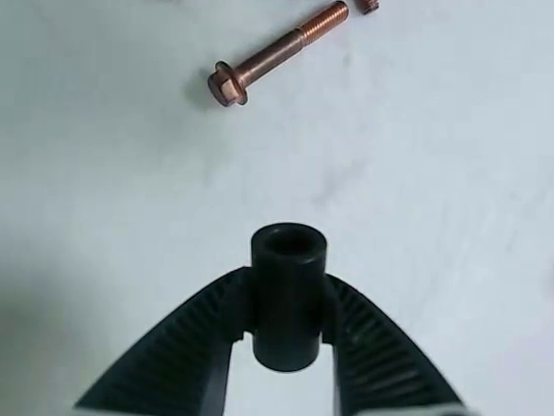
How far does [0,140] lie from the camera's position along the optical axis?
19.3 centimetres

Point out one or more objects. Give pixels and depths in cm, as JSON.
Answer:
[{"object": "black sleeve", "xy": [289, 282], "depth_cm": 12.2}]

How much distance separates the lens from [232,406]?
210 millimetres

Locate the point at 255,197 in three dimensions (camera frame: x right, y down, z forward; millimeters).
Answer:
(-10, -5, 213)

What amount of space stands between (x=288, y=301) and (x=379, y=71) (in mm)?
143

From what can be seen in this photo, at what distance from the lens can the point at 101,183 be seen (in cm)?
20.1

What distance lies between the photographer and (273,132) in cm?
21.4

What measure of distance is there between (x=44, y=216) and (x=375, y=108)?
6.14 inches

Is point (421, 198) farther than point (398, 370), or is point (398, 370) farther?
point (421, 198)

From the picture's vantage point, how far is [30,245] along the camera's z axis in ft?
0.641

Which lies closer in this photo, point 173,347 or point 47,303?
point 173,347

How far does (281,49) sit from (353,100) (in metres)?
0.042

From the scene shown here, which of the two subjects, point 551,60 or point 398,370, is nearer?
point 398,370

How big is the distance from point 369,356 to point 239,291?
0.042 metres

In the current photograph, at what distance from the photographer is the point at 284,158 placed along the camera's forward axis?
0.215 m

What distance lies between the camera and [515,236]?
0.783 feet

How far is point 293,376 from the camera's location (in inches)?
8.50

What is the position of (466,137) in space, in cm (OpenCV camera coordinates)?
(9.7, -3.6, 23.3)
